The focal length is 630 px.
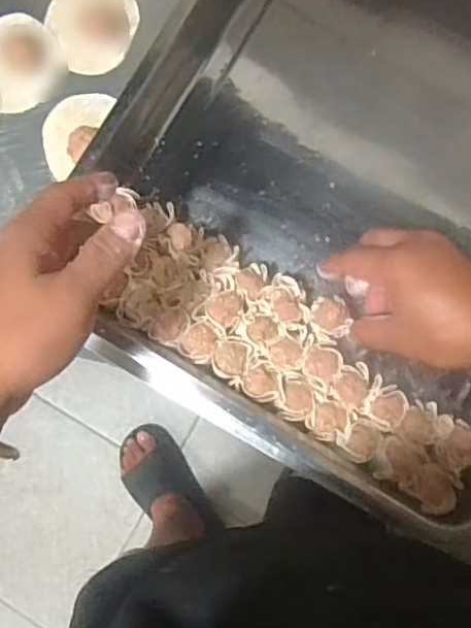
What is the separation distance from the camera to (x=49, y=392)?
1300mm

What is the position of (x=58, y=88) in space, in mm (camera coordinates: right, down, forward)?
(-151, -192, 533)

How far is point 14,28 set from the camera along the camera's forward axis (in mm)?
532

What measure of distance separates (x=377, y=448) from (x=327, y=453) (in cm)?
3.7

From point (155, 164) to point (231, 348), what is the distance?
168 mm

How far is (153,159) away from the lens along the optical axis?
1.702ft

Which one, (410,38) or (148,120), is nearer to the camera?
(148,120)

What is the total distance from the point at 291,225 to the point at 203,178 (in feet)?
0.270

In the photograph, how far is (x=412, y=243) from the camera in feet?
1.399

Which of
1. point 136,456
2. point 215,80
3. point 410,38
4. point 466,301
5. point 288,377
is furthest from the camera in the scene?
point 136,456

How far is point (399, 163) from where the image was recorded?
99.9cm

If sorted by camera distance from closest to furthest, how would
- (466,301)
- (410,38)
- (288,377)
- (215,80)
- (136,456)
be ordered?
(466,301)
(288,377)
(215,80)
(410,38)
(136,456)

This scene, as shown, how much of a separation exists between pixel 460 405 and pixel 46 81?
43.0 centimetres

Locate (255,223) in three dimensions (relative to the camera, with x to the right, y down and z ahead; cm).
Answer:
(1.6, -7.5, 52.4)

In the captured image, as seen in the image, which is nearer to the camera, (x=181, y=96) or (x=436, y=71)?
(x=181, y=96)

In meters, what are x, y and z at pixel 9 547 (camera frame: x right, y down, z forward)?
(-0.488, 0.504, 1.315)

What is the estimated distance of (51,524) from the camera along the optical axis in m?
1.279

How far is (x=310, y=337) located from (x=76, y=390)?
912 millimetres

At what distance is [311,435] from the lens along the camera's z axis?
1.548 feet

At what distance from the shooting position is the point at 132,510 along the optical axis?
1281 mm

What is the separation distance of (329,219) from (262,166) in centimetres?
7.1

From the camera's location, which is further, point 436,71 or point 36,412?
point 36,412

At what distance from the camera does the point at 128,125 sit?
49.0 centimetres
